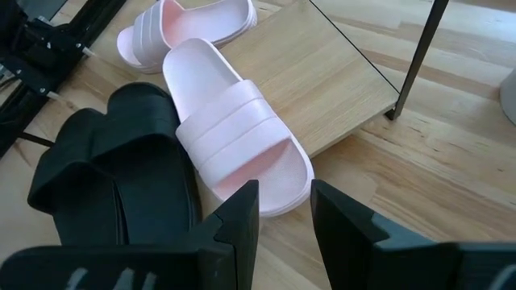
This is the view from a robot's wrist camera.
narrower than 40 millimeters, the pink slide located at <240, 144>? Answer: No
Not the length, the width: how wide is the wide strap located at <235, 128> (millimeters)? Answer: 92 millimeters
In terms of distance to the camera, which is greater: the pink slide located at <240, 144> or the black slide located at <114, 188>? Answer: The black slide
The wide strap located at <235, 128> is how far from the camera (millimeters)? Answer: 242 millimeters
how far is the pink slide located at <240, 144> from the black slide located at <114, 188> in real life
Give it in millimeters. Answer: 166 millimeters
